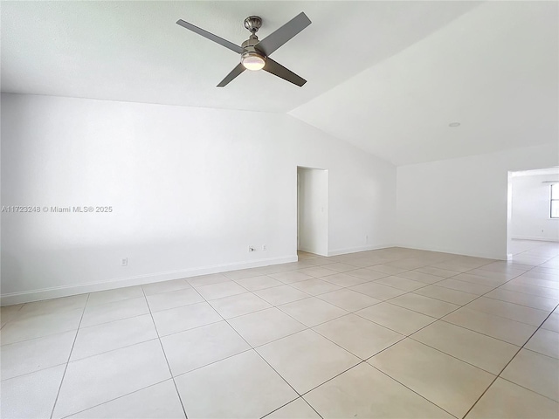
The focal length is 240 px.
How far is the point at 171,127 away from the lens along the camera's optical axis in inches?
165

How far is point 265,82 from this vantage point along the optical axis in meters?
3.59

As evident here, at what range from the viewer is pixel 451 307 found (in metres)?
2.99

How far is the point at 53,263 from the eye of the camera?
136 inches

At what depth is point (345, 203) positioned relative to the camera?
21.0 feet

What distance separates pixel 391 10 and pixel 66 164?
4.54 metres

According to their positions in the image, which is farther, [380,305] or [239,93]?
[239,93]

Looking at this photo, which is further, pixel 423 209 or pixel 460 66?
pixel 423 209

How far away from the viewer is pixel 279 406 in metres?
1.53

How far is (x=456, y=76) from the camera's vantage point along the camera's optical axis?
3.48m

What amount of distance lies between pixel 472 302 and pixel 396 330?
151cm

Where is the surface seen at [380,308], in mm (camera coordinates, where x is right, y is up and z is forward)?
(1246, -1224, 2977)

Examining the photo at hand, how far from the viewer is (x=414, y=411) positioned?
1475 millimetres

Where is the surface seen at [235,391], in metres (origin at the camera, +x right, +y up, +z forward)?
(-0.30, -1.26, 1.67)

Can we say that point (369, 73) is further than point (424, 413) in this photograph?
Yes

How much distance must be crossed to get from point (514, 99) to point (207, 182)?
17.1 feet

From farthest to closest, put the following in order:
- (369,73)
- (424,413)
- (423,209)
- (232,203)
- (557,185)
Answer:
(557,185)
(423,209)
(232,203)
(369,73)
(424,413)

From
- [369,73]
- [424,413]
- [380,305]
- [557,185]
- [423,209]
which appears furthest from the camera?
[557,185]

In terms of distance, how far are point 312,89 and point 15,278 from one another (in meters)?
5.09

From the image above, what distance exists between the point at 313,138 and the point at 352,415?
5.24 meters

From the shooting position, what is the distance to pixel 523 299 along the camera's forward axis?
10.7 feet

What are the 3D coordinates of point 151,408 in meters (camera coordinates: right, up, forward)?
(-0.81, -1.26, 1.53)

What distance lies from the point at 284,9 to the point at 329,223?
465 centimetres
